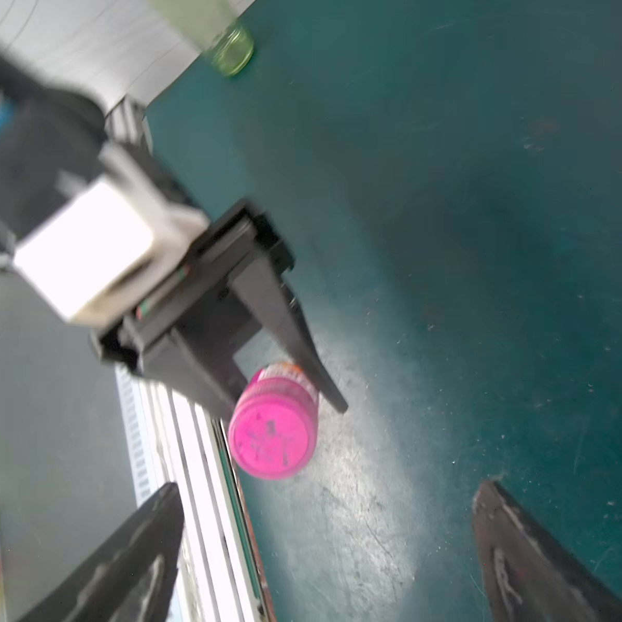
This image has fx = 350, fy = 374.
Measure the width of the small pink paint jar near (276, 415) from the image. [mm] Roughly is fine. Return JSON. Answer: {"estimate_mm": 32}
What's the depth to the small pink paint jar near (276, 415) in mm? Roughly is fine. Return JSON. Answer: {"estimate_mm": 130}
